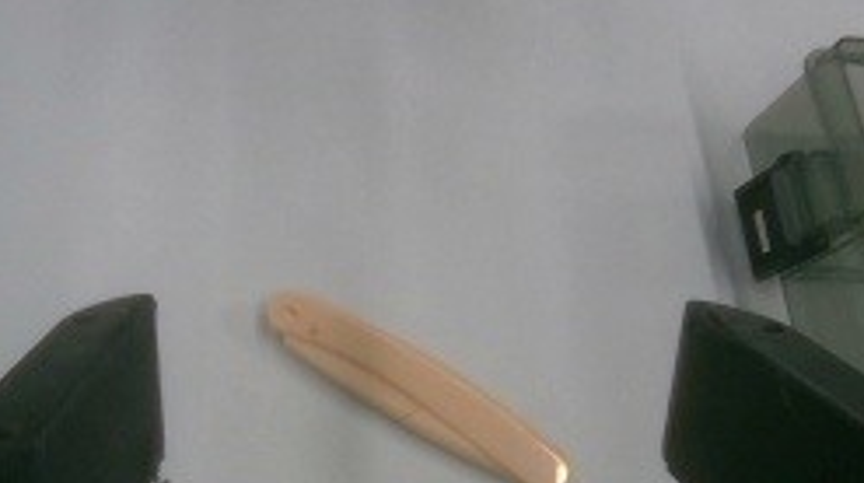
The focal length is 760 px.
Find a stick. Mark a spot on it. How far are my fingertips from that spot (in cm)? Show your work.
Where the fingertips would meet: at (404, 335), depth ≈ 11.2 cm
Stick: at (414, 393), depth ≈ 17.5 cm
Ahead = object depth - fingertip depth = 17.5 - 11.2 = 6.3 cm
Right of the fingertips ≈ 0.7 cm
Down from the fingertips ≈ 1.7 cm
Distance = sqrt(ahead^2 + right^2 + down^2) = sqrt(6.3^2 + 0.7^2 + 1.7^2) = 6.6 cm
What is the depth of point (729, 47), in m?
0.237
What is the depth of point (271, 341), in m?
0.182
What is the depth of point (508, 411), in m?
0.180
